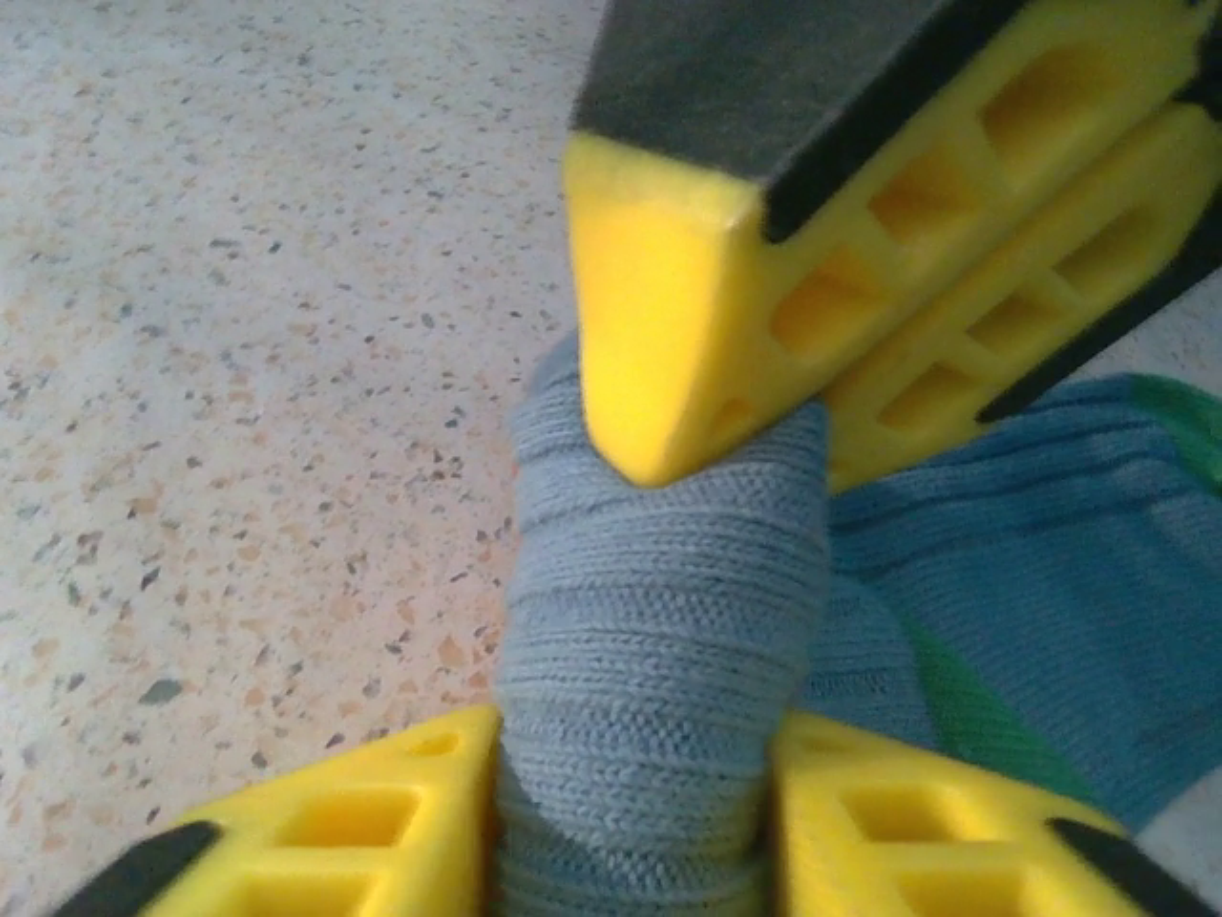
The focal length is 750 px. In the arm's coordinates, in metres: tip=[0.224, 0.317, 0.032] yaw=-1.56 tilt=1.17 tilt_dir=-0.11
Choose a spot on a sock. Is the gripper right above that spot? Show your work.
Sock: at (650, 593)
Where the gripper would land: (624, 744)
Error right in the picture ≈ -0.005 m, after correcting for the viewing angle (in raw pixels, the point is right of the landing spot)
Error up in the picture ≈ 0.006 m
Picture right, in the arm's axes = (cos(yaw), sin(yaw)) = (cos(-1.56), sin(-1.56)) = (0.011, -1.000)
Picture up, in the arm's axes = (-sin(yaw), cos(yaw)) = (1.000, 0.011)
Move = error right · picture right + error up · picture up = -0.005 · (0.011, -1.000) + 0.006 · (1.000, 0.011) = (0.006, 0.005) m
Target = tip + move = (0.224, 0.317) + (0.006, 0.005) = (0.230, 0.322) m
Length of the move = √(0.006² + 0.005²) = 0.008 m
Lined up (within 0.02 m)? 0.008 < 0.02, so yes
